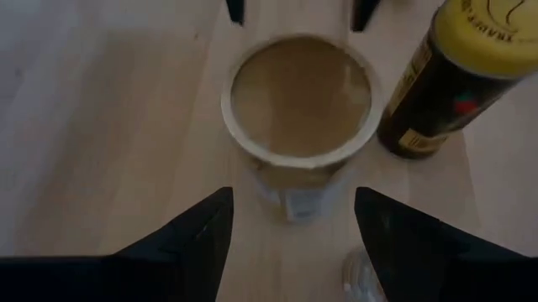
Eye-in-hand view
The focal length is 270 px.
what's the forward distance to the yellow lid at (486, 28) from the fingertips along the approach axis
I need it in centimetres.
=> Roughly 2.2 cm.
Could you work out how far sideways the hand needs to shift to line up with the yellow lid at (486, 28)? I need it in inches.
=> Right by 3.0 in.
